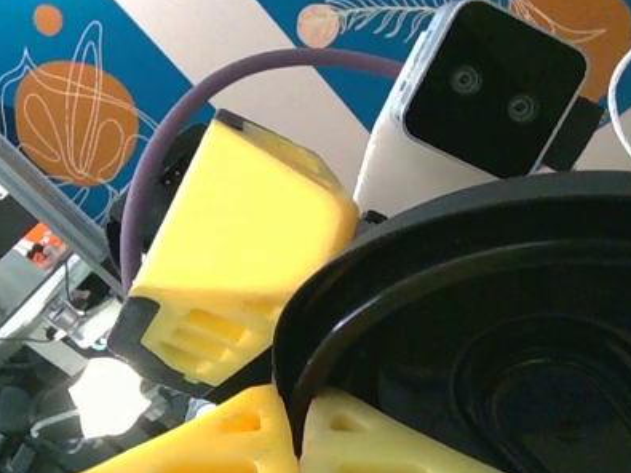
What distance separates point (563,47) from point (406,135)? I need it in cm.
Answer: 4.9 cm
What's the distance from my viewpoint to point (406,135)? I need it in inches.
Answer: 7.0 in
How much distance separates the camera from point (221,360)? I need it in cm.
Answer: 11.9 cm
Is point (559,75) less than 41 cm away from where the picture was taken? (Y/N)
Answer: Y
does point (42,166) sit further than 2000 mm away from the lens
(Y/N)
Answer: N
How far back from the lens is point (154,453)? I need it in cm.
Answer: 7.3 cm
